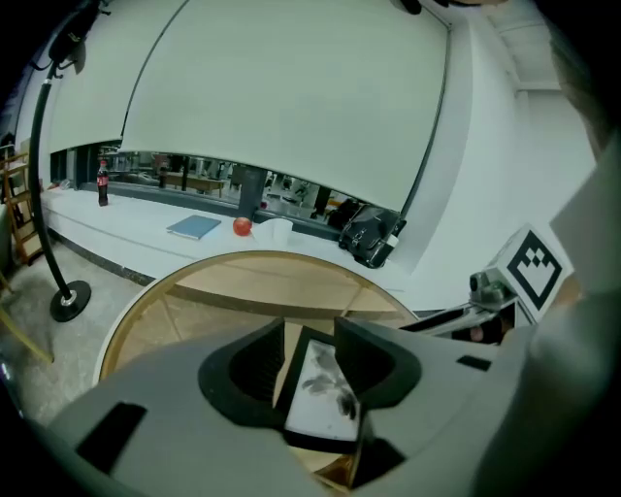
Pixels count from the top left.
Depth to the blue book, please. Answer in cm. -> Approximately 51.2 centimeters
Depth of point 328,259 from the viewer? Answer in cm. -> Approximately 66.1 centimeters
what's the real distance point 218,243 to point 358,219
Answer in cm. -> Approximately 66.8 centimeters
Point to a red apple, then give the depth in cm. -> 241,226, 55.7 centimeters
